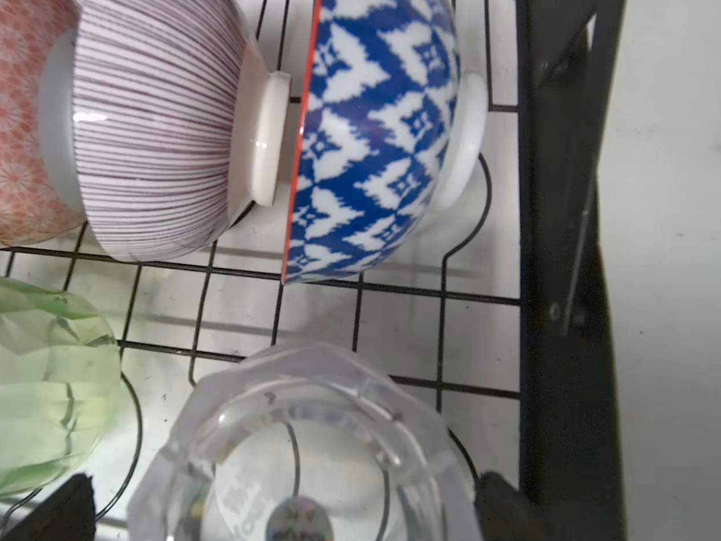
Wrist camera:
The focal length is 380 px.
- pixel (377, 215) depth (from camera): 112 mm
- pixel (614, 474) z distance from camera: 122 mm
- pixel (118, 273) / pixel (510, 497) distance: 175 mm
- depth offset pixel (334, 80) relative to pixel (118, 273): -78 mm
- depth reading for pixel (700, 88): 241 mm
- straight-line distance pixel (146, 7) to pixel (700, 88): 274 mm
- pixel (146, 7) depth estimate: 99 mm
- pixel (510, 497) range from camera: 88 mm
